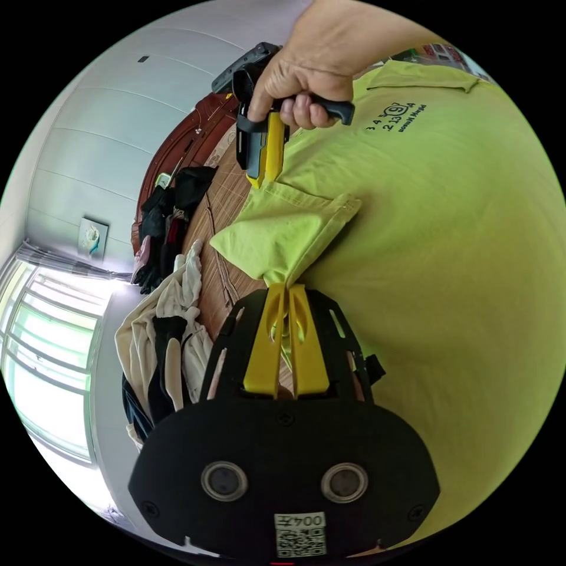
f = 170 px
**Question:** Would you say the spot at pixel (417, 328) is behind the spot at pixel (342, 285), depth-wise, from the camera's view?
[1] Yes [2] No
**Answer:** [2]

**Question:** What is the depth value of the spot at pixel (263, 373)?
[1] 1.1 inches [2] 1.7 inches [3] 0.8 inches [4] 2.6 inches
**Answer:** [4]

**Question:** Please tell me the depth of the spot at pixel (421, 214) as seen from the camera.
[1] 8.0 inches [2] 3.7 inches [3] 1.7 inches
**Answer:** [2]

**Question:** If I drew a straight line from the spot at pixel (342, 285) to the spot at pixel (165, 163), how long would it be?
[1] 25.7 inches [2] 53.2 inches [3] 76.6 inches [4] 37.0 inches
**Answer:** [3]

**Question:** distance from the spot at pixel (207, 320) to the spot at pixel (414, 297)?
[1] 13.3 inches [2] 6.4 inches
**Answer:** [1]

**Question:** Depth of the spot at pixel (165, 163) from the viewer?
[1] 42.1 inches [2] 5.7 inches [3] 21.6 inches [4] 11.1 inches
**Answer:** [1]

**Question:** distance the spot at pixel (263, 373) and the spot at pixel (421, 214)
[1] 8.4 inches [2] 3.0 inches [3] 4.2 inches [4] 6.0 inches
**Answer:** [4]

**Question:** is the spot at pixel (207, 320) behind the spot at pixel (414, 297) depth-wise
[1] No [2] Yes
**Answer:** [2]

